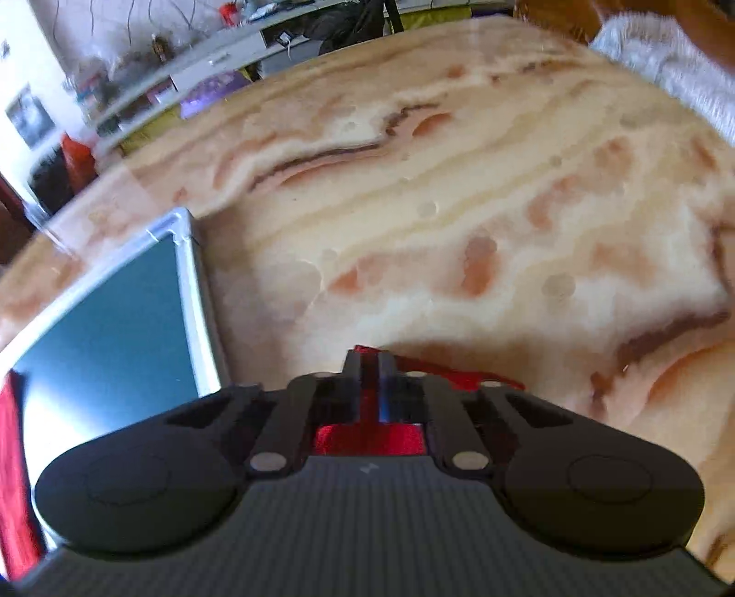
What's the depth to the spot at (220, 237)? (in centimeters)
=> about 25.0 cm
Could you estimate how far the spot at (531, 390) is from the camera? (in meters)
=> about 0.151 m
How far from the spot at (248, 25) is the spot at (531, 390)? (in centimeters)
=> about 182.5 cm
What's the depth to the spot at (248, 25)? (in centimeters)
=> about 123.8 cm
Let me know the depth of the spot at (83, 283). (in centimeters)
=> about 24.5 cm
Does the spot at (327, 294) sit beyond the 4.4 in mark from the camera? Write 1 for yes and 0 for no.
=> 1
